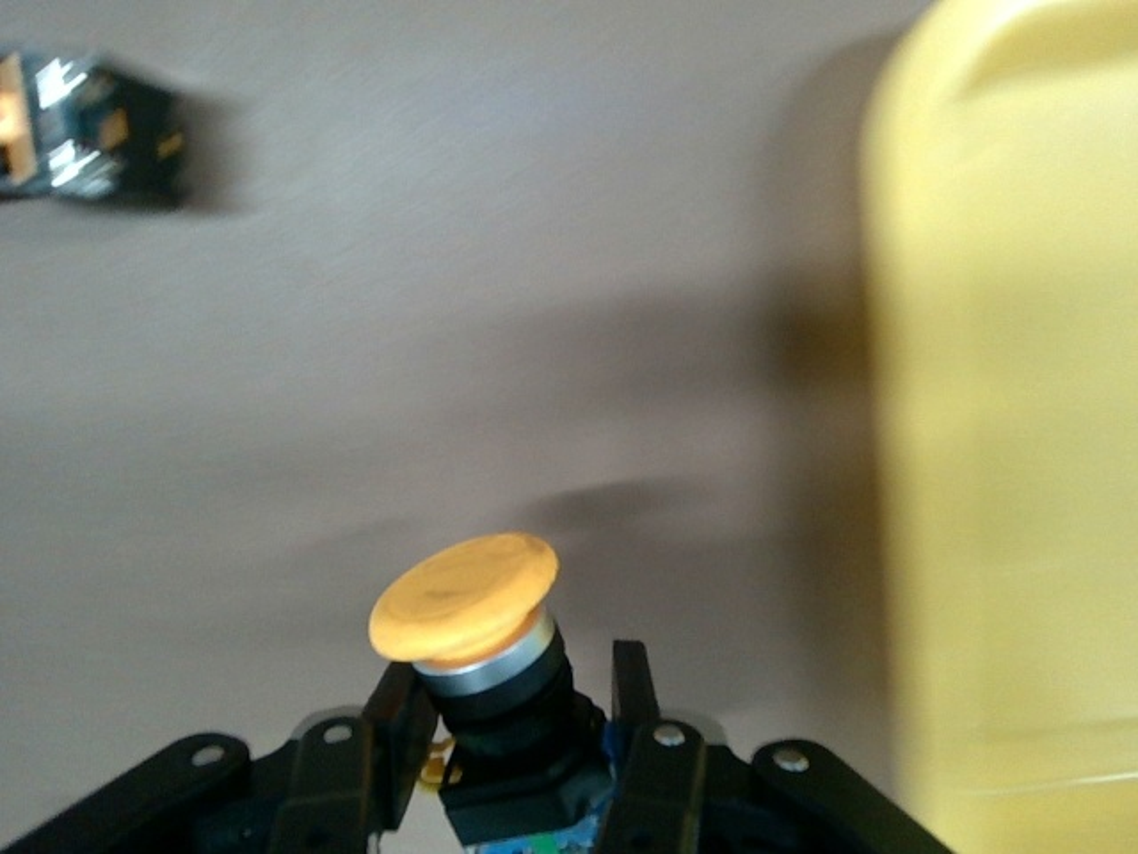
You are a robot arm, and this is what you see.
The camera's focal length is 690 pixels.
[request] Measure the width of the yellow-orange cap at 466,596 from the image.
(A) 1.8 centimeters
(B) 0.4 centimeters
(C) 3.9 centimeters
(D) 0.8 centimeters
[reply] (C)
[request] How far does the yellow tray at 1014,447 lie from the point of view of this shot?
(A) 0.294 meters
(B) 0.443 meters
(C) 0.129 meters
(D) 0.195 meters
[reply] (D)
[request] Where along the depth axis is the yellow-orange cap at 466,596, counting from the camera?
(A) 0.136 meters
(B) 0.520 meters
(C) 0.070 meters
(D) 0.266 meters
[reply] (A)
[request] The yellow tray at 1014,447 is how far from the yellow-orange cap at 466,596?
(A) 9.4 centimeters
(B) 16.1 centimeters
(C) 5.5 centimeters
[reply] (B)
